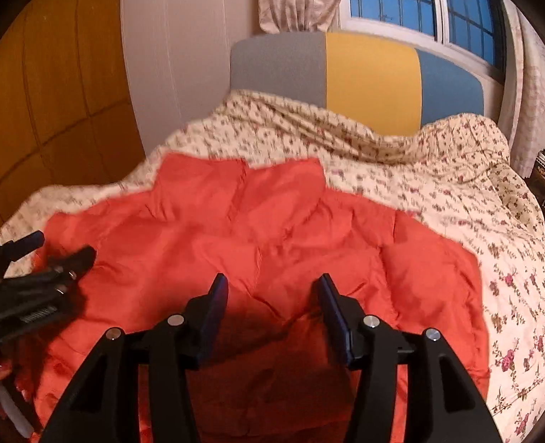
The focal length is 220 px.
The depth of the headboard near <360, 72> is 25.4 in.
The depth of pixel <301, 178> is 9.5 in.
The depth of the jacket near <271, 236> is 7.9 in.
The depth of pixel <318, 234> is 8.1 in.
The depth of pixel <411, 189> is 17.2 in.
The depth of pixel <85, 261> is 4.4 in.
